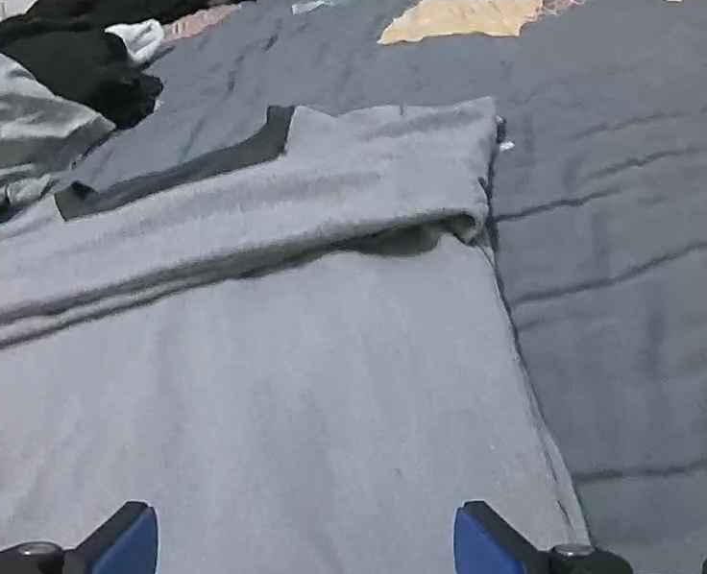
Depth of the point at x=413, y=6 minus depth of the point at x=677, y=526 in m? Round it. 0.71 m
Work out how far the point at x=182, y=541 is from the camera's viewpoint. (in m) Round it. 0.26 m
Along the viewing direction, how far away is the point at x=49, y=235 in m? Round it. 0.54 m
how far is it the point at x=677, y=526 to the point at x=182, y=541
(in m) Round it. 0.19 m
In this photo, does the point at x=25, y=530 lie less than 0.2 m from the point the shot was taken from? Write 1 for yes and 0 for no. 0
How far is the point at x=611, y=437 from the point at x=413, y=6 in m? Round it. 0.80 m
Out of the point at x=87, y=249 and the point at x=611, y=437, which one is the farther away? the point at x=87, y=249
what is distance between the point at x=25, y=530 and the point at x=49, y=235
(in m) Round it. 0.31 m
